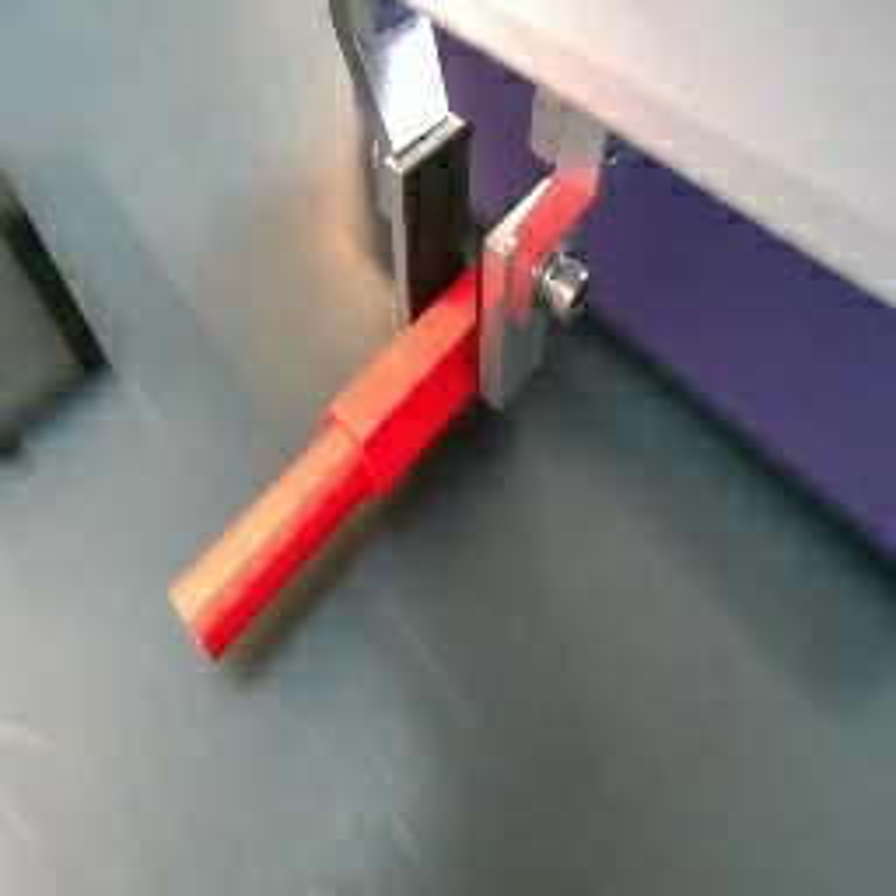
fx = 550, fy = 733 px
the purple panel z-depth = 0.130 m.
